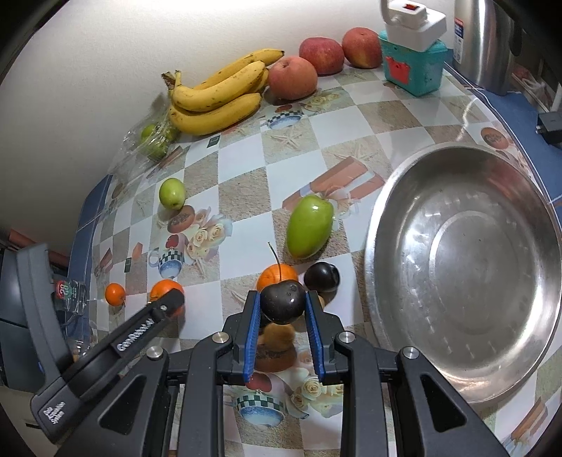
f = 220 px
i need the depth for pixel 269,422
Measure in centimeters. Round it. 15 cm.
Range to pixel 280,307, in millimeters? 116 mm.
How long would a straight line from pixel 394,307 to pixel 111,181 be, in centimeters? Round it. 66 cm.
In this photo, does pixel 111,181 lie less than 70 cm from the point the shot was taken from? Yes.
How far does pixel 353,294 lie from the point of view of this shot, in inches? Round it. 7 in.
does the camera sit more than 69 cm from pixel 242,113 No.
